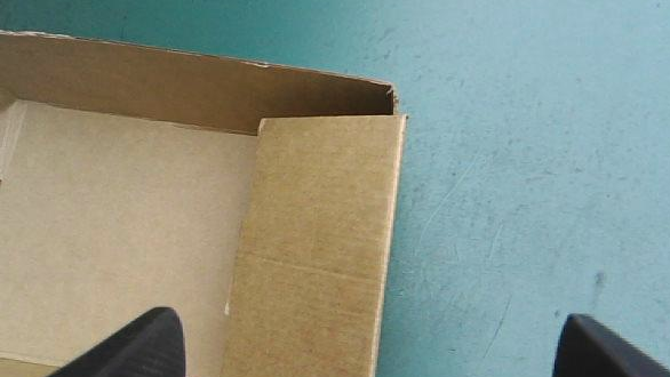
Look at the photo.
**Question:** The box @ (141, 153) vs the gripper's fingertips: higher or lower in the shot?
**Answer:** Higher.

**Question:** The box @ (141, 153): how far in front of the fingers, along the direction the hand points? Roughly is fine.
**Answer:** 12 in.

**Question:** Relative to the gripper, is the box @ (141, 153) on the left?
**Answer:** Yes.

